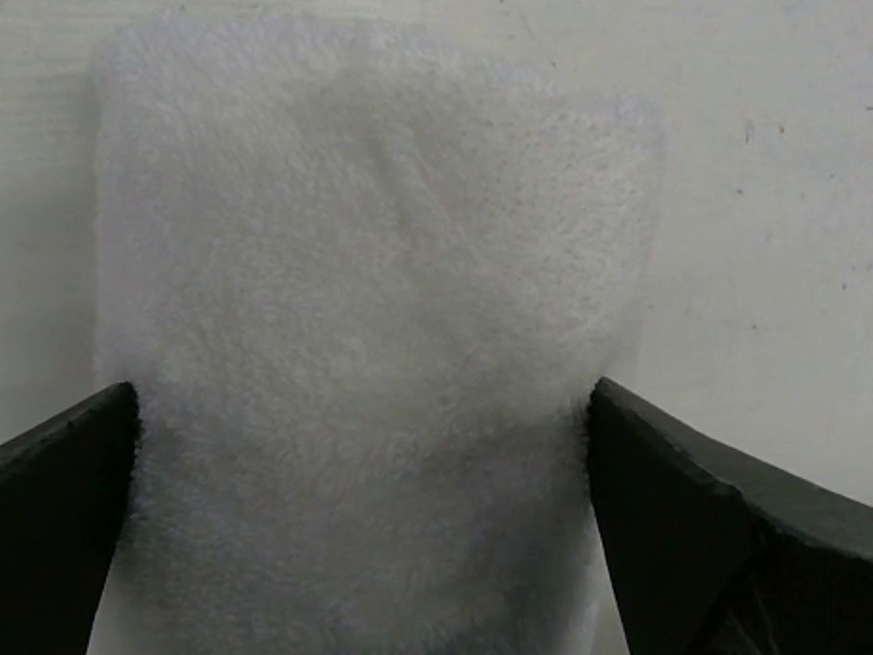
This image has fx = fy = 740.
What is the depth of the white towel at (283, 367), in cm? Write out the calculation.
Real size ≈ 10.6 cm
Edge pixels: (97, 365), (603, 372)
Size in the image = √((603 − 97)² + (372 − 365)²) = 506 px
Depth = focal length × real size / size in the image = 740 × 10.6 / 506 = 15.5 cm
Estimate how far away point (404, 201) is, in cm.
14.6
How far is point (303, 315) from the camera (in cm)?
14.2
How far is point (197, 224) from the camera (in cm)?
14.4
